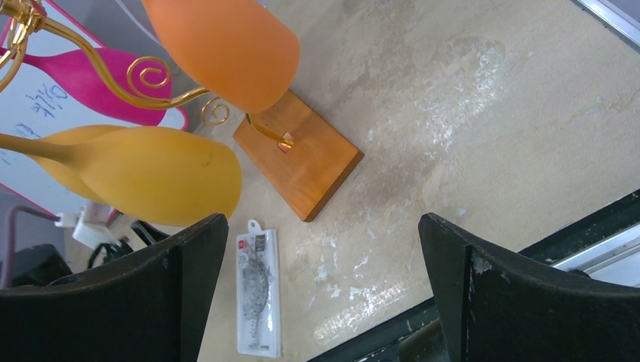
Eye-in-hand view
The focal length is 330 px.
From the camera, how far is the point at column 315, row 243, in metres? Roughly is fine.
Around 0.45 m.
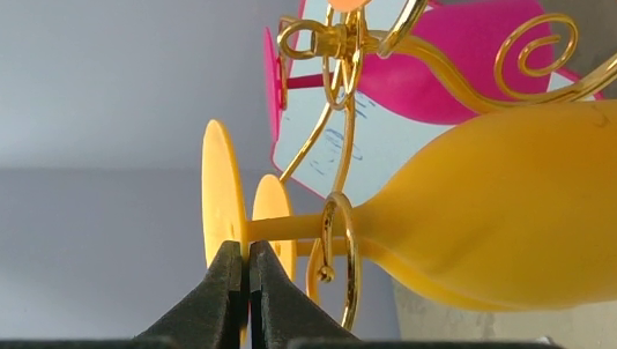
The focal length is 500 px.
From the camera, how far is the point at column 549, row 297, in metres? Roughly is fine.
Around 0.17 m.
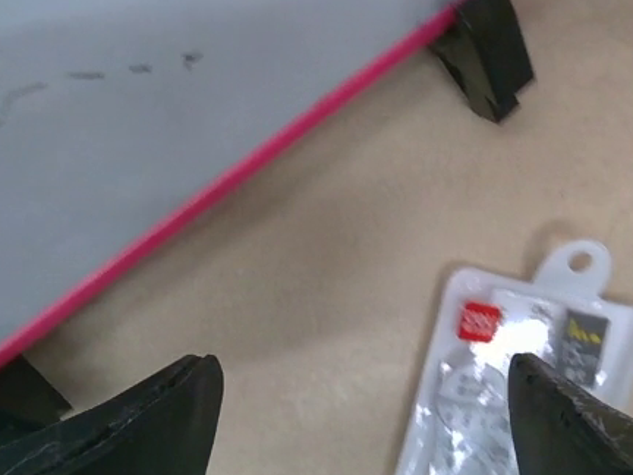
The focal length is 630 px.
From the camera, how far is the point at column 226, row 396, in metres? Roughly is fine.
Around 0.19 m.
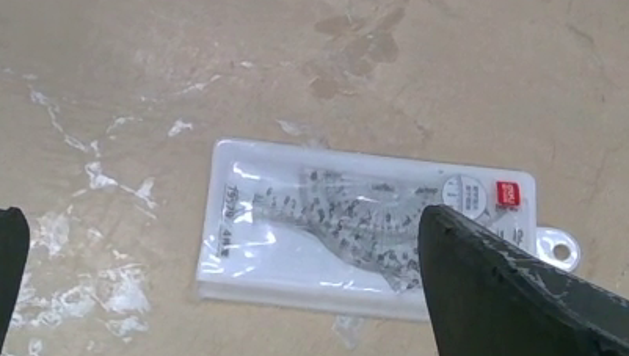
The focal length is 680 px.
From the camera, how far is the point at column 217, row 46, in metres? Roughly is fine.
Around 0.37 m.
